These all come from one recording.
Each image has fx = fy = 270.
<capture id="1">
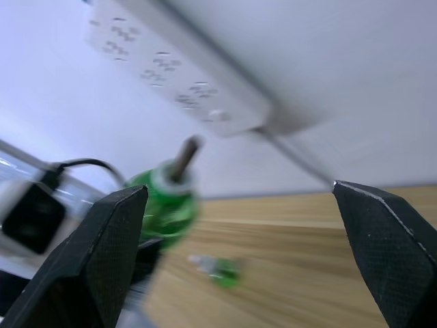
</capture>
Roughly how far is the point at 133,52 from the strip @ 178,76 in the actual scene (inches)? 1.6
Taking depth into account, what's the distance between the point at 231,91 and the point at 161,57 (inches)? 2.5
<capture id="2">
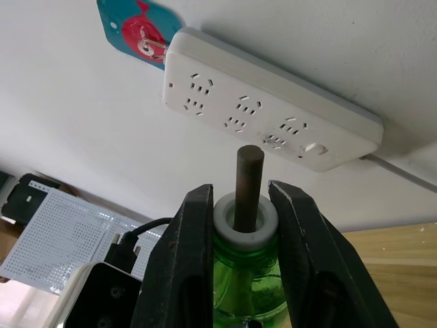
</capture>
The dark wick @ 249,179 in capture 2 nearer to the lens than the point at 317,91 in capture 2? yes
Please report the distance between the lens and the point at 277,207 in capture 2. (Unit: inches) 3.5
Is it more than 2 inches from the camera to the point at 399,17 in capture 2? yes
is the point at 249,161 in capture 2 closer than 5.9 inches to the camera yes
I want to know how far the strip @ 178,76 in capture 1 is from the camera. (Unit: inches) 9.0
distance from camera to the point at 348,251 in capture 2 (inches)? 2.6
